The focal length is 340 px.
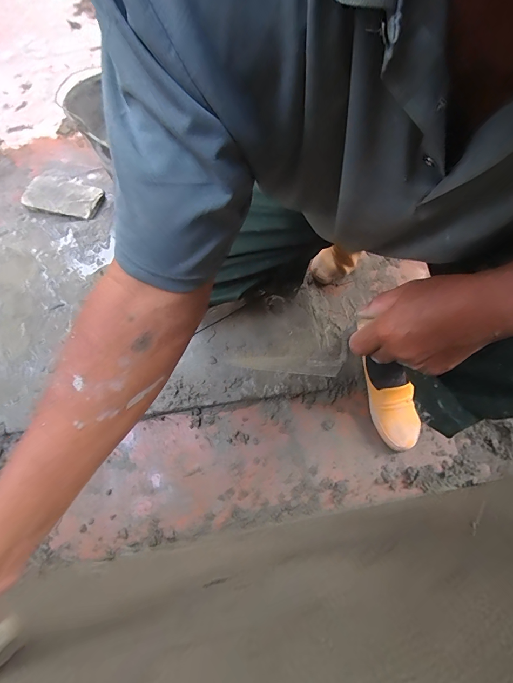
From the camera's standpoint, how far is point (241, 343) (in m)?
0.739

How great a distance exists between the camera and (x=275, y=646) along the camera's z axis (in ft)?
0.741

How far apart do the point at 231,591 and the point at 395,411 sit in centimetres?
45.0

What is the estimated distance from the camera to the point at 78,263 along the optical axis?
2.642 ft

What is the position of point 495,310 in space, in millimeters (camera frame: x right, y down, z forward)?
(192, -25, 273)

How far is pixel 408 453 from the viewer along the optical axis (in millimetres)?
677

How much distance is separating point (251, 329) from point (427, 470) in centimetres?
45.0

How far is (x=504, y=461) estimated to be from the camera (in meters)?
0.675

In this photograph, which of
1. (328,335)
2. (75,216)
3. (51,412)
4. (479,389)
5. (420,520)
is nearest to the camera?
(51,412)

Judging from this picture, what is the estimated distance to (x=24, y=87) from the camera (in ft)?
3.444

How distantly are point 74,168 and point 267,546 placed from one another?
1.017 meters

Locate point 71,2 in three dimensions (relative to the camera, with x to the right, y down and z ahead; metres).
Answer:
(-0.635, -1.159, 1.165)

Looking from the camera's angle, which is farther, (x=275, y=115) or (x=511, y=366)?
(x=511, y=366)

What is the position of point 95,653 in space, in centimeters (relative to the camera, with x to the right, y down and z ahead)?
(-12.9, 24.9, 27.2)

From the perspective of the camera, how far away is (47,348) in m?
0.733

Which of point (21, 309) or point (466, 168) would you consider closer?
point (466, 168)

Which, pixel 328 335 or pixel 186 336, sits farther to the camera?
pixel 328 335

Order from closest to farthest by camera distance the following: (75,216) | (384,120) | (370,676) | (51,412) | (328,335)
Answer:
(370,676)
(384,120)
(51,412)
(328,335)
(75,216)

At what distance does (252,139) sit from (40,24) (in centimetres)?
150.9

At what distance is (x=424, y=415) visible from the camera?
49.7 centimetres

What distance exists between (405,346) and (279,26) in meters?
0.247

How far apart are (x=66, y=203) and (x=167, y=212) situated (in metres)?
0.822

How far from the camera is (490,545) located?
0.335 metres
